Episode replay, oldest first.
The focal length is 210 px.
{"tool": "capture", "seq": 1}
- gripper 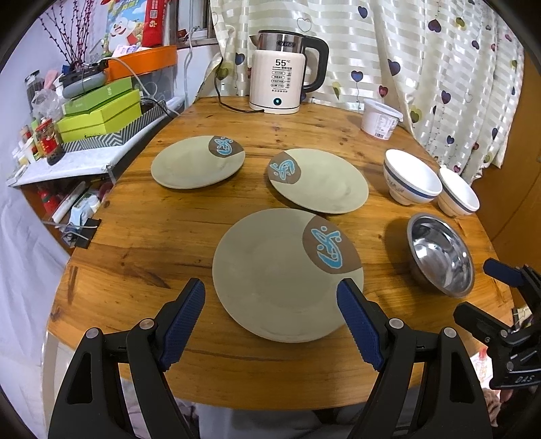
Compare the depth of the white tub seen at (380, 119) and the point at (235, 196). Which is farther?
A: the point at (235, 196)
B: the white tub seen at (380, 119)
B
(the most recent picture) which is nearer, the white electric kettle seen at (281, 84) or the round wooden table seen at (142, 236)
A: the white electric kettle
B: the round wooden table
B
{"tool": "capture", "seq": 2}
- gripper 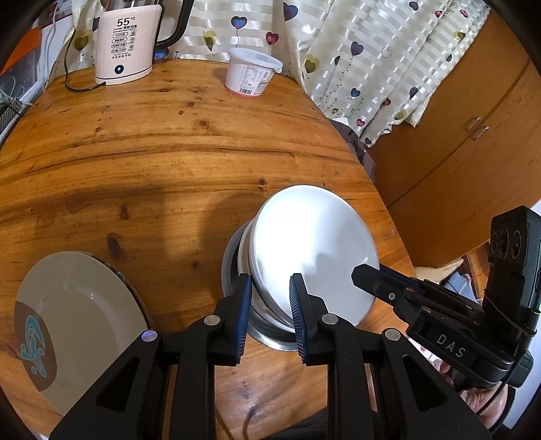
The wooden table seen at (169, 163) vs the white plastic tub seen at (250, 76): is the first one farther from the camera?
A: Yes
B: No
B
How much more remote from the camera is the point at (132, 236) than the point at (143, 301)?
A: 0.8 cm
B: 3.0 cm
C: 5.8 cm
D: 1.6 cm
B
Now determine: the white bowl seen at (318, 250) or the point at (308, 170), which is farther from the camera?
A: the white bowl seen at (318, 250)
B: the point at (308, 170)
B
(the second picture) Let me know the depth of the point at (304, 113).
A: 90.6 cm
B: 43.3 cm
B
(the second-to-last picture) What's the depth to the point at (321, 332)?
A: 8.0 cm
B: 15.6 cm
B
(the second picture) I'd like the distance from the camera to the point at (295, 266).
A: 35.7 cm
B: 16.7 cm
B
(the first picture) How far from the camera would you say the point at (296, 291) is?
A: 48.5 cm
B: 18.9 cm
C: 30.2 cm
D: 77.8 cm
B
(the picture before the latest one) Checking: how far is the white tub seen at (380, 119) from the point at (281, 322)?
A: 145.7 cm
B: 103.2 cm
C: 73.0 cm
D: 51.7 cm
D
